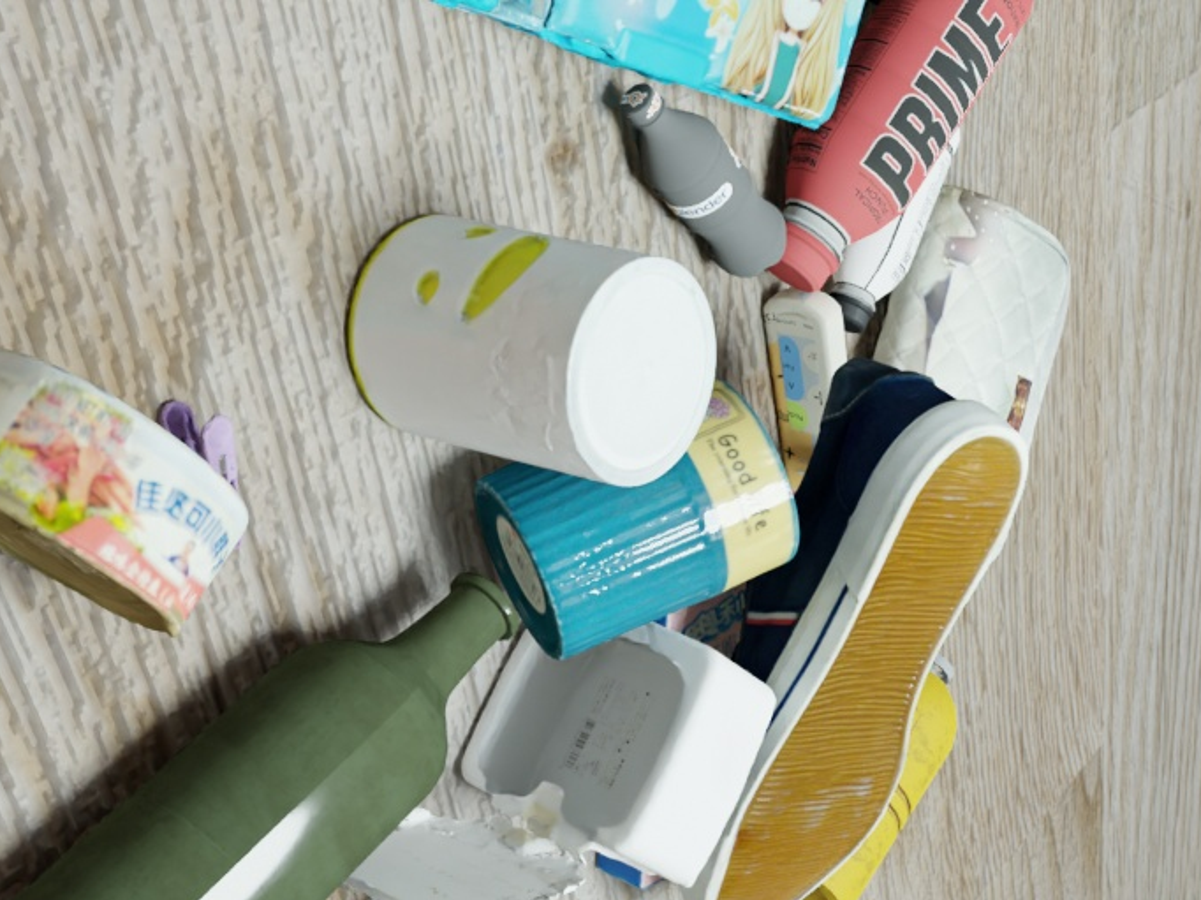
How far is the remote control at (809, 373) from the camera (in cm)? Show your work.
Edge pixels: (776, 292), (800, 485)
Actual span across the line of sight: about 9.7 cm
Apparent span = sqrt((800 - 776)^2 + (485 - 292)^2) = 194 px
Focal length: about 1620 px
Depth = focal length * actual span / apparent span = 1620 * 9.7 / 194 = 81.0 cm
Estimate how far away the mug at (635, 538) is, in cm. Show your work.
Edge pixels: (496, 575), (782, 460)
Actual span across the line of sight: about 12.4 cm
Apparent span = sqrt((782 - 496)^2 + (575 - 460)^2) = 308 px
Depth = focal length * actual span / apparent span = 1620 * 12.4 / 308 = 65.2 cm
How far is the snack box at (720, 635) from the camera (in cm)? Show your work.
Edge pixels: (725, 592), (626, 885)
Actual span across the line of sight: about 15.0 cm
Apparent span = sqrt((725 - 626)^2 + (885 - 592)^2) = 309 px
Depth = focal length * actual span / apparent span = 1620 * 15.0 / 309 = 78.6 cm
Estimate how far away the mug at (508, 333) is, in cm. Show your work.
Edge pixels: (346, 310), (712, 386)
Actual span across the line of sight: about 13.4 cm
Apparent span = sqrt((712 - 346)^2 + (386 - 310)^2) = 374 px
Depth = focal length * actual span / apparent span = 1620 * 13.4 / 374 = 58.0 cm
